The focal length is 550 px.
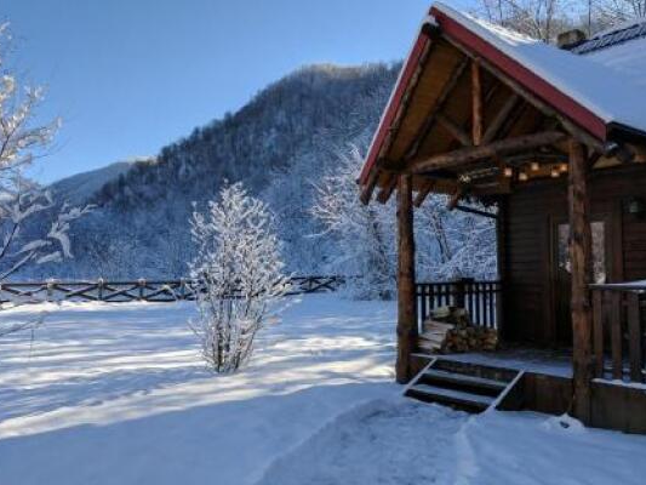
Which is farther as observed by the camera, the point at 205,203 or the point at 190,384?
the point at 205,203

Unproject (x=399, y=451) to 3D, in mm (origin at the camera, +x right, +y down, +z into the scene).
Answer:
(731, 2008, 5325)

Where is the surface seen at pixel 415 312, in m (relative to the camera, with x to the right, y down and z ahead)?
(1.36, 1.03, 8.21)

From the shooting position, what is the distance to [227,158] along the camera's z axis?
7840cm

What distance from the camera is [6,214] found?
519cm

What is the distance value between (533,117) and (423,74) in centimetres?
221

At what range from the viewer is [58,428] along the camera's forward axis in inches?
219

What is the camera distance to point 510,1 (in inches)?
909

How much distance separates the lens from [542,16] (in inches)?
911

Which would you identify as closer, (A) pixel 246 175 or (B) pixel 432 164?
(B) pixel 432 164

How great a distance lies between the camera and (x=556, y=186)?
9.21 meters

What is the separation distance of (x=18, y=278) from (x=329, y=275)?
3738 centimetres

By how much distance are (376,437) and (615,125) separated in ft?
12.7

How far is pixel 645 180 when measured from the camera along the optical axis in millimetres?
7916

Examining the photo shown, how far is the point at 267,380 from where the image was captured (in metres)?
7.88

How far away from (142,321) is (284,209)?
128ft

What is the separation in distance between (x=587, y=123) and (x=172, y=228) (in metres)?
60.8

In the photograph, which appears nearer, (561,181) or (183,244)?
(561,181)

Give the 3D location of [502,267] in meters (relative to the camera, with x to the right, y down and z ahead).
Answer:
(3.21, 0.45, 10.01)

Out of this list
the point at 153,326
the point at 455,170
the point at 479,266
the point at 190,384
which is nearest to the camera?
the point at 190,384

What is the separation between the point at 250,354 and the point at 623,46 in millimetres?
7811

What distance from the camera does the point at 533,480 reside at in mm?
4415

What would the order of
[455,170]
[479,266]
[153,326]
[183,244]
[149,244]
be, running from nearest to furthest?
[455,170] < [153,326] < [479,266] < [183,244] < [149,244]
